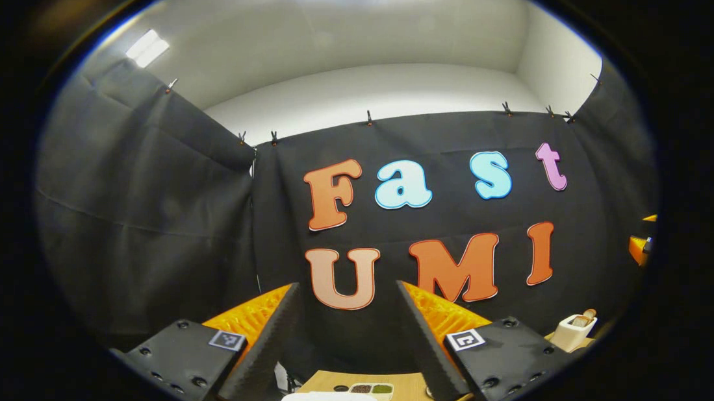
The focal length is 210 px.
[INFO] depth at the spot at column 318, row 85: 1.535 m
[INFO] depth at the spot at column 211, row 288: 0.590 m
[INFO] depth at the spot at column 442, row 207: 0.776 m
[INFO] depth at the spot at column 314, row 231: 0.899 m
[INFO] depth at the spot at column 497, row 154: 0.779 m
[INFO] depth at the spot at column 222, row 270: 0.684 m
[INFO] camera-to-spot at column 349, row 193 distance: 0.906 m
